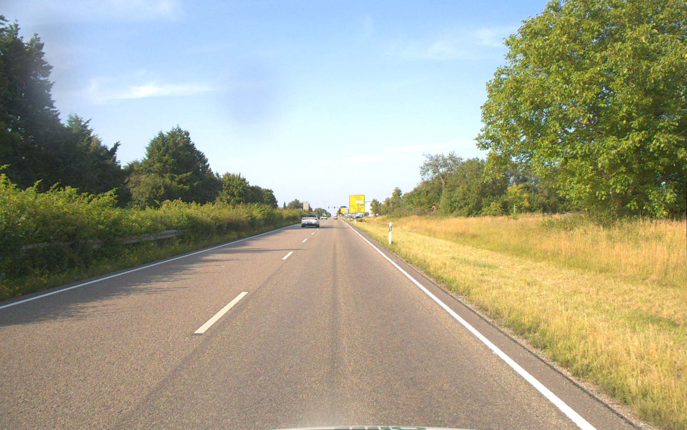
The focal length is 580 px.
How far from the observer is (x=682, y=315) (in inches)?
373

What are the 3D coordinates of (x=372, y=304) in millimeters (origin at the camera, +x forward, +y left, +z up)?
(10038, -401, -1531)

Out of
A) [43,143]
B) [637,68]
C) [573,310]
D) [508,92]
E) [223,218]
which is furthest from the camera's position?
[43,143]

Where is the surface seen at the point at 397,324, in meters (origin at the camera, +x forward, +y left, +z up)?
(8.18, -0.69, -1.53)

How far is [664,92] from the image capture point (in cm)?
2238

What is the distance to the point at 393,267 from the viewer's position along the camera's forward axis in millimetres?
17024

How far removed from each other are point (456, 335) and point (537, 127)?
770 inches

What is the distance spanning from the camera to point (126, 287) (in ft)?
39.7

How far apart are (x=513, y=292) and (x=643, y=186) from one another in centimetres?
1537

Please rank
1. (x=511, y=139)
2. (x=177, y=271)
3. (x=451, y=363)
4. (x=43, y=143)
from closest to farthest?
(x=451, y=363) < (x=177, y=271) < (x=511, y=139) < (x=43, y=143)

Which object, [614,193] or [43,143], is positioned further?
[43,143]

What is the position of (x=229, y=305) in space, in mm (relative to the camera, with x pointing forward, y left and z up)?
(9667, 2000, -1490)

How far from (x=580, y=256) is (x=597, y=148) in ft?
21.0

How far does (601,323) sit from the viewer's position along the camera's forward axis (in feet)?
26.1

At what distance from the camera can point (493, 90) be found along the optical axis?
996 inches

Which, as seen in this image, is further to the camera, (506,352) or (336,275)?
(336,275)

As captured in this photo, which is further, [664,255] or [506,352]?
[664,255]

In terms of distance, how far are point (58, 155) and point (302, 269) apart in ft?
149

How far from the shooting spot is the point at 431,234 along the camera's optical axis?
4018cm

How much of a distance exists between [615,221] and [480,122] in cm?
687

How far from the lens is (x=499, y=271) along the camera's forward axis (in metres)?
16.1

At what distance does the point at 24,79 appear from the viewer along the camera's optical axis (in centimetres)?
4840

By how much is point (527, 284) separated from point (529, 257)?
6.70 m
